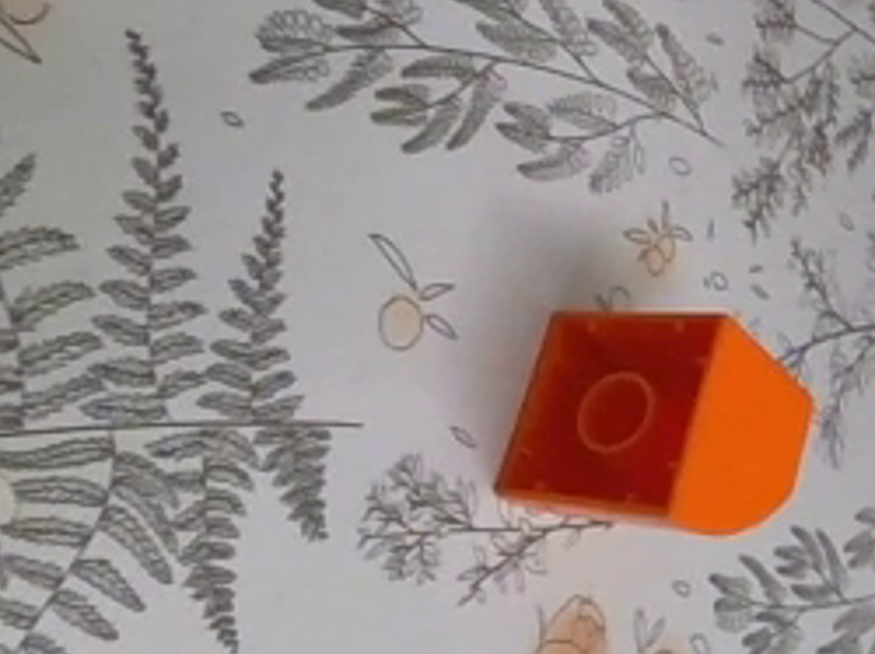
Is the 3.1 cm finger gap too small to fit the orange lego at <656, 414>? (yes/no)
Yes
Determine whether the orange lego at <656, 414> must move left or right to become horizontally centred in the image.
Left
